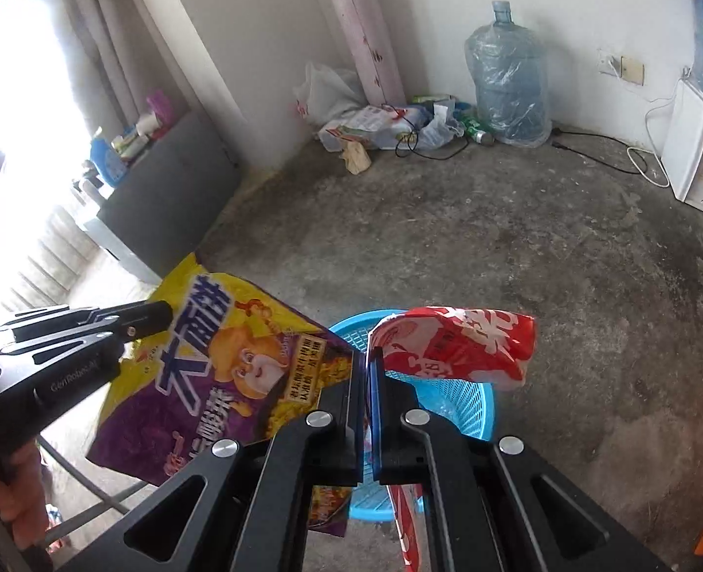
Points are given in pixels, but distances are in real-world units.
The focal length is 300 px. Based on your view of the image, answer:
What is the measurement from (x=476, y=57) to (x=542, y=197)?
0.48m

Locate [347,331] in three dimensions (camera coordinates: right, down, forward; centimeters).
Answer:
(-0.5, 6.0, 39.9)

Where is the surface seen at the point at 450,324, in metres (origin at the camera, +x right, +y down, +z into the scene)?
(0.044, 0.017, 0.130)

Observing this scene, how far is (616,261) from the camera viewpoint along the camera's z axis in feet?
1.61

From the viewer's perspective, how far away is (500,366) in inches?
5.26

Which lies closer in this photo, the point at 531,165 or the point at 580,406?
the point at 580,406

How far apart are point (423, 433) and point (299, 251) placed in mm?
779

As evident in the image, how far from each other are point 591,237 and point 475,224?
300mm

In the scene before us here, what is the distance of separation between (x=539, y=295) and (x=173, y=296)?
1.988 ft

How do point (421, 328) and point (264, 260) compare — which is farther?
point (264, 260)

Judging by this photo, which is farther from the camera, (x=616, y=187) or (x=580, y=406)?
(x=616, y=187)

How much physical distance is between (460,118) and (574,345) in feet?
2.72

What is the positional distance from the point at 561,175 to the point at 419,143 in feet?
1.53

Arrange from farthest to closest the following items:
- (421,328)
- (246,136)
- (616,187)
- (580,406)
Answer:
(246,136)
(616,187)
(580,406)
(421,328)

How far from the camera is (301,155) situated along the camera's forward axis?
1.17 meters

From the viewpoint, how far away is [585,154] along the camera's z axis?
0.70m

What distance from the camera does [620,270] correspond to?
477 mm

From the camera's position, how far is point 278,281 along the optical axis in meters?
0.78

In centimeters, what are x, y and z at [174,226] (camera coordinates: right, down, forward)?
(-64.2, -21.3, 95.1)

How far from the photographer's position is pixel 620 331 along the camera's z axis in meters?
0.41

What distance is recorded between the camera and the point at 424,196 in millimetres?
790

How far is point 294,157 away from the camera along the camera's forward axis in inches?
46.69

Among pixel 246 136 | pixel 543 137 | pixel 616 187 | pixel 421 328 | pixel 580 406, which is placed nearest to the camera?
pixel 421 328
